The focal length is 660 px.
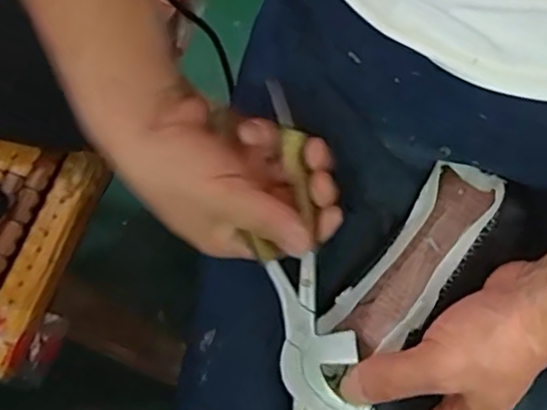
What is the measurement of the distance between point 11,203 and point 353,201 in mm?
299

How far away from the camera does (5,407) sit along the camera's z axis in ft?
3.25

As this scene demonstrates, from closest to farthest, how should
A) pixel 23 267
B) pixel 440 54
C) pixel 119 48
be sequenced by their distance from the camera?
pixel 440 54 < pixel 119 48 < pixel 23 267

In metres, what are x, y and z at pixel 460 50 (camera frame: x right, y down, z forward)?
(0.085, -0.069, 0.286)

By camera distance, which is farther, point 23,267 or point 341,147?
point 23,267

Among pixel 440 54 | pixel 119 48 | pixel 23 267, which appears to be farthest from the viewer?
pixel 23 267

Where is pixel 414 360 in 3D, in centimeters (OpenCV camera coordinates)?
(7.4, 8.1, 33.3)

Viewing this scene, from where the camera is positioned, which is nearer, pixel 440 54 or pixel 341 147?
pixel 440 54

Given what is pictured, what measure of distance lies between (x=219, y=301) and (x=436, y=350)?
0.16 m

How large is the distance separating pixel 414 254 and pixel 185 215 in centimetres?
13.6

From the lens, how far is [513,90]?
0.946 feet

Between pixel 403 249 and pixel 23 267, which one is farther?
pixel 23 267

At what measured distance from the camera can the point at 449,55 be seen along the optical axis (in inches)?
11.50

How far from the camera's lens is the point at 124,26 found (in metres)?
0.38

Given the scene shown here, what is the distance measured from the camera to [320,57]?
0.40m

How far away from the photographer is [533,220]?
387 mm

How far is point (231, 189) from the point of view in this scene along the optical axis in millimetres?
365

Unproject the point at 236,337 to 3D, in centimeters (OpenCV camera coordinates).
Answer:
(-2.1, 8.3, 41.8)

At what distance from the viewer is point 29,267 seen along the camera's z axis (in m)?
0.54

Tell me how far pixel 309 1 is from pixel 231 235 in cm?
14.8

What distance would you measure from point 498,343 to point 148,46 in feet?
0.82

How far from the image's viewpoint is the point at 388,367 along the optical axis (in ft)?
1.13

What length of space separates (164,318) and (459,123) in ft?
2.49
